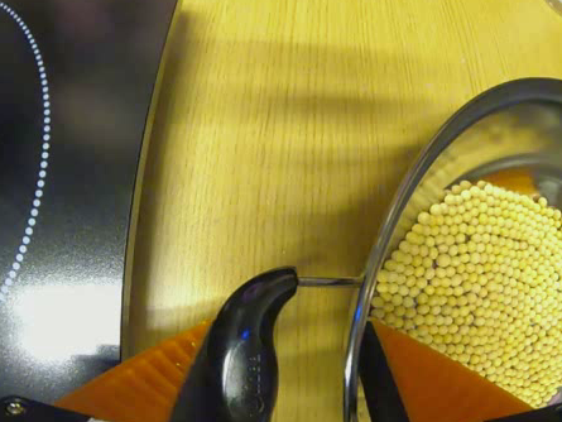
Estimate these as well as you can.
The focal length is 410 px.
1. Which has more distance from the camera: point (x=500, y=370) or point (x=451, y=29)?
point (x=451, y=29)
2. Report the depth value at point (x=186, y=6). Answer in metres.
0.204
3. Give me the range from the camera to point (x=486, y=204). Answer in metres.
0.191
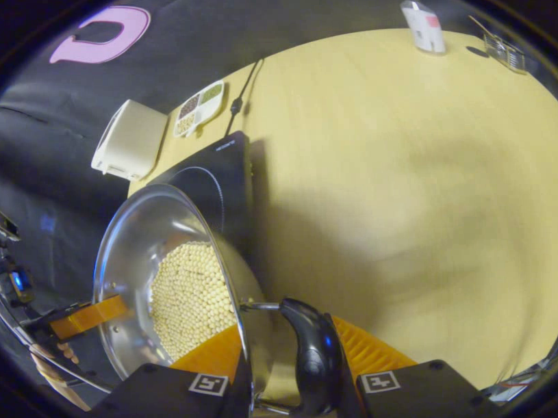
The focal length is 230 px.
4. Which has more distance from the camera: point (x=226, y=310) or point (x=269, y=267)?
point (x=269, y=267)
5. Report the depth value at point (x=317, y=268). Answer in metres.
0.247
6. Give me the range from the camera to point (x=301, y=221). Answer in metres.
0.274
